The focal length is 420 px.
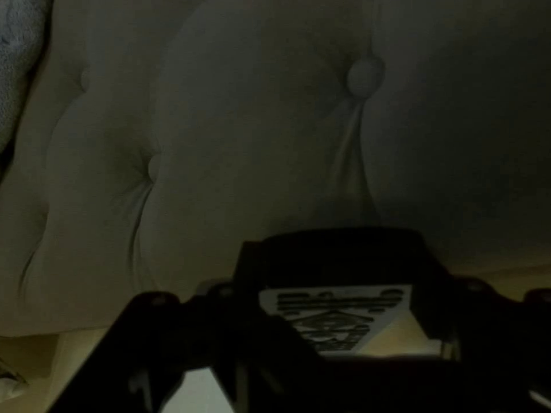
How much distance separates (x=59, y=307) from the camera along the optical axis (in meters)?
0.357

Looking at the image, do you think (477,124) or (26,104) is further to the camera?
(26,104)

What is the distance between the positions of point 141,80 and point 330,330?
0.218 metres

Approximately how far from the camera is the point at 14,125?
1.333ft

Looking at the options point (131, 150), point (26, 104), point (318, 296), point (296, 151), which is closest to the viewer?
point (318, 296)

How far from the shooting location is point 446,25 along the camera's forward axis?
0.564ft

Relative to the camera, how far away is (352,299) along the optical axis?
15.6cm

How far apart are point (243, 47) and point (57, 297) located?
10.43 inches

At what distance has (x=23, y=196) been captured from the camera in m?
0.401

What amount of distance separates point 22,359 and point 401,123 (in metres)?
0.603

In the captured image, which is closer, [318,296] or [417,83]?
[318,296]

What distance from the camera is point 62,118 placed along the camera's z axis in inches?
14.21

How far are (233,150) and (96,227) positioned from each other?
0.474 feet

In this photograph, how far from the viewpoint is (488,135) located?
16.2cm

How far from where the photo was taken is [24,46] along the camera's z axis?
0.377m

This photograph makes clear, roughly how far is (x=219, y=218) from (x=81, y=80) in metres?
0.209

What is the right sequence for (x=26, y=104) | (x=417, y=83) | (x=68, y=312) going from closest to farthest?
(x=417, y=83) → (x=68, y=312) → (x=26, y=104)

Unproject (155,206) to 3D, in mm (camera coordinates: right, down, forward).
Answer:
(-78, 0, 269)

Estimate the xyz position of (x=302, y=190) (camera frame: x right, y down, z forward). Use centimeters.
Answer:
(1.3, -0.8, 20.6)

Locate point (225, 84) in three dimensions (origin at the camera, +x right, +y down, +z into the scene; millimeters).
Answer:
(-29, -71, 243)

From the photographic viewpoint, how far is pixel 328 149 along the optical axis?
19.9cm

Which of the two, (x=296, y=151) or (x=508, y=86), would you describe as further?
(x=296, y=151)

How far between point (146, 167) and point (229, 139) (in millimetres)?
86
